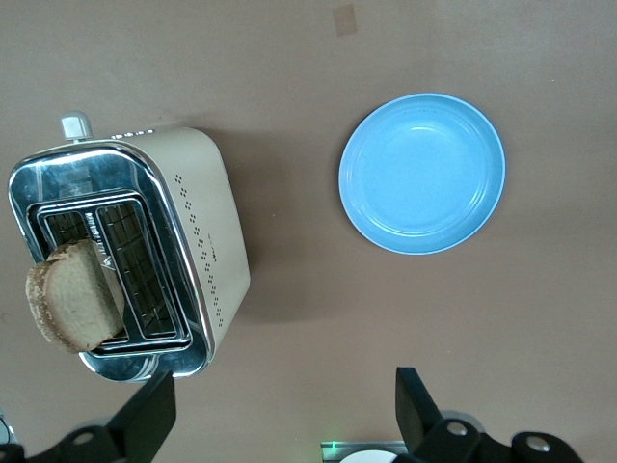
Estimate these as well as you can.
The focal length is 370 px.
1. Which side of the photo is the toaster on, right or left?
left
2. If you had to point to where the toaster isn't, would you point left or right of centre?
right
